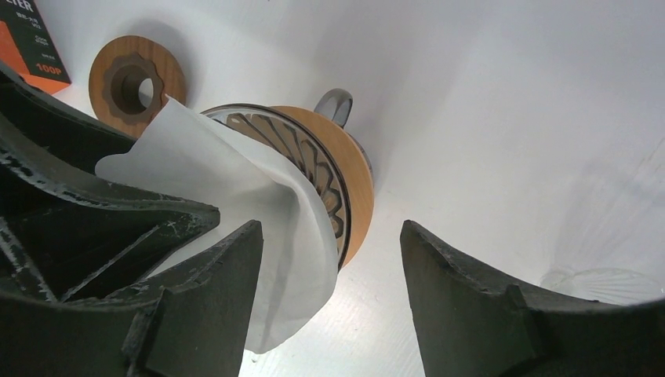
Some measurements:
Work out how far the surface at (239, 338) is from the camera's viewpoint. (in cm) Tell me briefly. The surface at (239, 338) appears at a camera distance of 11.2cm.
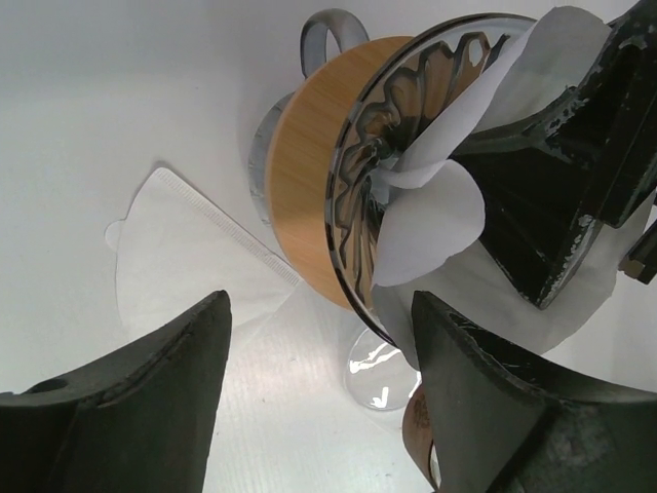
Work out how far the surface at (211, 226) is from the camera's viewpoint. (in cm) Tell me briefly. The surface at (211, 226) appears at a camera distance of 27.2cm.
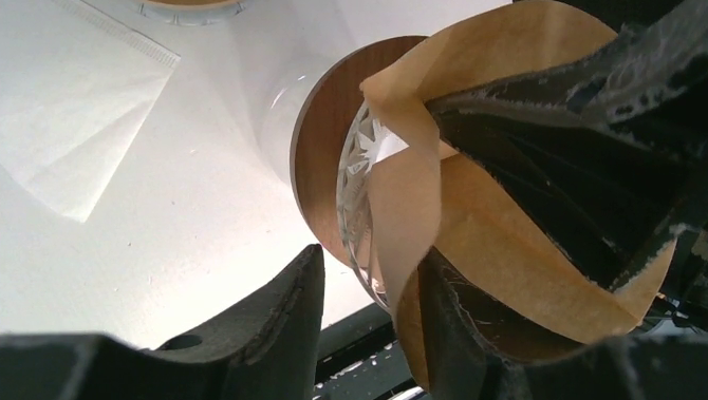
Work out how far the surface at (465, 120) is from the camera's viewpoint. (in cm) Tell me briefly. The surface at (465, 120) appears at a camera distance of 12.7cm.
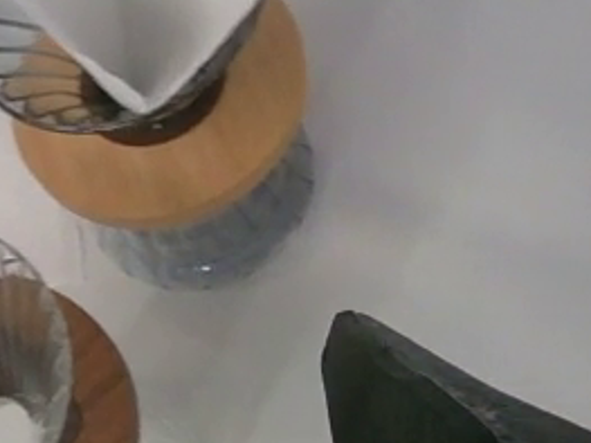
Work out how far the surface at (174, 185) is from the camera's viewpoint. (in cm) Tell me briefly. The surface at (174, 185) appears at a camera distance of 36.0cm.
